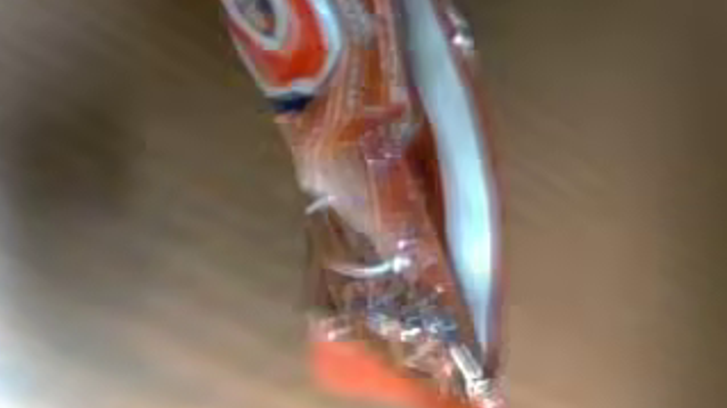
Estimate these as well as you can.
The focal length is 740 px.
Please tell me the depth of point (507, 26) as seen from the camera.
1: 4.3 centimetres
2: 8.7 centimetres
3: 2.2 centimetres
4: 17.4 centimetres
4
Quick one: depth of point (557, 279)?
1: 9.5 centimetres
2: 19.4 centimetres
3: 6.7 centimetres
4: 13.6 centimetres
2
Depth to point (83, 365), please.
1: 6.7 centimetres
2: 10.0 centimetres
3: 15.1 centimetres
3
Point (655, 356) and point (226, 69): which one is nearer to the camera?
1: point (226, 69)
2: point (655, 356)
1
